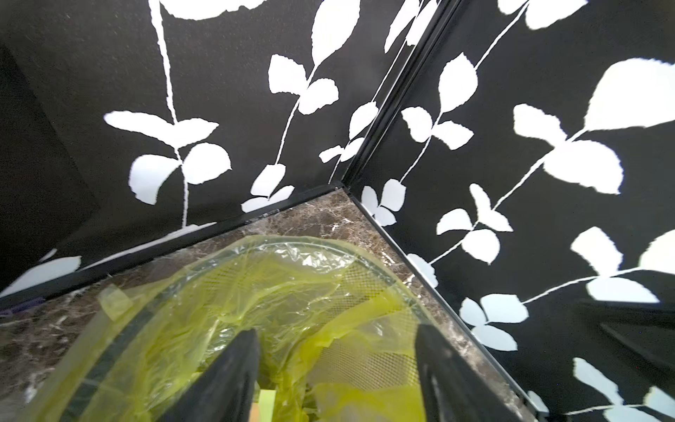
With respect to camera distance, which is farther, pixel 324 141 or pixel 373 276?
pixel 324 141

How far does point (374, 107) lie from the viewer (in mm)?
583

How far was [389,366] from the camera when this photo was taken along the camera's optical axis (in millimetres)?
221

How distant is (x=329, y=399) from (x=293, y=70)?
0.43 meters

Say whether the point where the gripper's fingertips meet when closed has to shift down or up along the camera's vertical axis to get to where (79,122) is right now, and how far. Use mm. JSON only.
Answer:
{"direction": "up", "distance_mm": 129}

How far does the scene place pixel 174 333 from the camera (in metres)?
0.15

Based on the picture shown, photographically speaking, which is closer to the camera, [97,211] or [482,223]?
[97,211]

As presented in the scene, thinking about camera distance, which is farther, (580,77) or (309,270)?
(580,77)

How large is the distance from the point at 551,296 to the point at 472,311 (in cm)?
17.5

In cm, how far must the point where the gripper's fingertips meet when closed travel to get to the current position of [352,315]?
14.6

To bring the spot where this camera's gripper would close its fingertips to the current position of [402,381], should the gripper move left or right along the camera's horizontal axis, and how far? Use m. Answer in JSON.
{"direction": "right", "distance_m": 0.063}

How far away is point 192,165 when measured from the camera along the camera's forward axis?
365 mm

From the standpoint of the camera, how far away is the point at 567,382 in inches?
19.68

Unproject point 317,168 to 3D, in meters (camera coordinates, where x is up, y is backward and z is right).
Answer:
(0.089, -0.615, -0.037)

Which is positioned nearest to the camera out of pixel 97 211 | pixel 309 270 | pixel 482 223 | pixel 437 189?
pixel 309 270

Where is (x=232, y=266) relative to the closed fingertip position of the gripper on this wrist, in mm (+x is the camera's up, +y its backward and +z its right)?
(9, -74, -71)

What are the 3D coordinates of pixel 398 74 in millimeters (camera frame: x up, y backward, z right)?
(282, -547, 155)

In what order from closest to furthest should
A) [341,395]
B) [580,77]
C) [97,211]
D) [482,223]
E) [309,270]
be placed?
[309,270] < [341,395] < [97,211] < [580,77] < [482,223]

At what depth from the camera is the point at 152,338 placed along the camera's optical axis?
12.9 cm

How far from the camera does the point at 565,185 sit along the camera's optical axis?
16.74 inches

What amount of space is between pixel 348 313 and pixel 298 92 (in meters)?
0.33

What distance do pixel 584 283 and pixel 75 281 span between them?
2.782 feet

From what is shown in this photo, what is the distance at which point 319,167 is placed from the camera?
618 mm

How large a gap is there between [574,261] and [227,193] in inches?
26.35

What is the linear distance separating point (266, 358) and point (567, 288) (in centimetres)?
56.7

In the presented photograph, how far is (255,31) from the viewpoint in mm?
285

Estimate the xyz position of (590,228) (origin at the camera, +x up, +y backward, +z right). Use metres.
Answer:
(-0.038, -0.417, 0.457)
